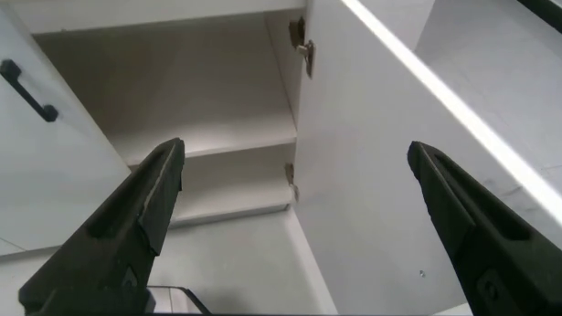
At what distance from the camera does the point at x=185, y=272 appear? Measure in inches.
35 in.
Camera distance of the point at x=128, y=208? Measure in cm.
9 cm.
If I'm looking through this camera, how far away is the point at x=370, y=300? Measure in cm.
51 cm.
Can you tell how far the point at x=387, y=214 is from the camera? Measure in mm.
377 mm.
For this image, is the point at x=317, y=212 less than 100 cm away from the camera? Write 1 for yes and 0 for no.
1
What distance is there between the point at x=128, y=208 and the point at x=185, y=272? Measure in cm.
89 cm.
